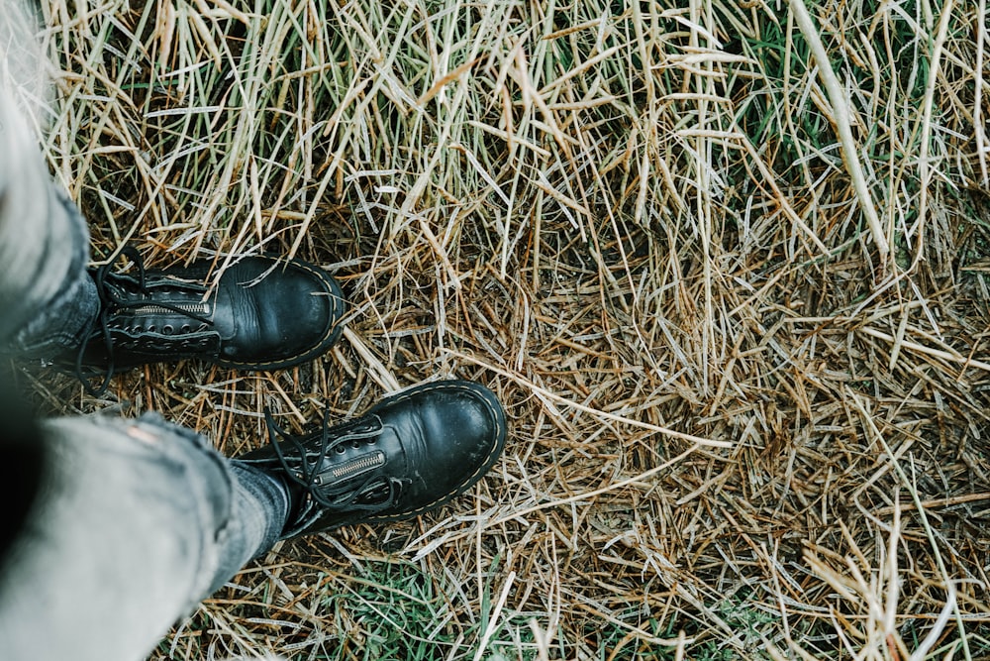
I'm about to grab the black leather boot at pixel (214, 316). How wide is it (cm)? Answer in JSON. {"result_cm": 8.9}
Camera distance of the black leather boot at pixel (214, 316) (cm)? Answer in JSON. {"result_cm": 84.9}
